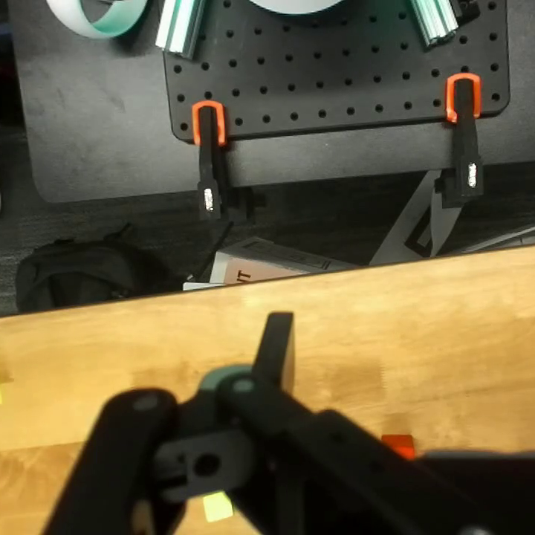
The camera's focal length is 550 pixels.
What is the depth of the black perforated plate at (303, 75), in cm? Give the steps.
Real size ≈ 31.6 cm
Edges: (165, 72), (507, 53)
Apparent size = √((507 − 165)² + (72 − 53)²) = 343 px
Depth = focal length × real size / apparent size = 550 × 31.6 / 343 = 50.7 cm
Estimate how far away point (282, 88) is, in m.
0.508
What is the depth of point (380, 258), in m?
1.348
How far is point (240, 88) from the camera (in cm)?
50.9
